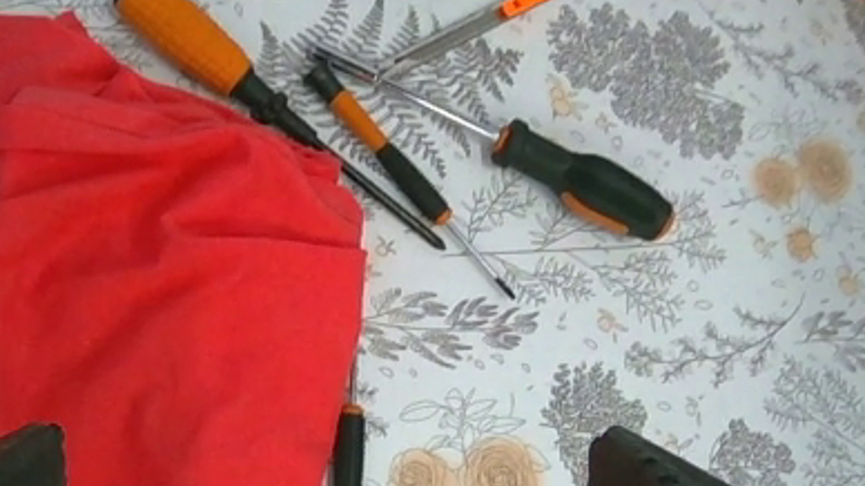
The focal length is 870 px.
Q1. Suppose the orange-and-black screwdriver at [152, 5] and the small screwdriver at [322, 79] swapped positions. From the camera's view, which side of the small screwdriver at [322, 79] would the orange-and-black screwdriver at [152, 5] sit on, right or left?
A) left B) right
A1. B

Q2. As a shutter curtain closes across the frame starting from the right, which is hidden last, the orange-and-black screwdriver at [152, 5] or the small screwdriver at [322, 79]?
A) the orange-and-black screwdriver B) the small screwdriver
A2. A

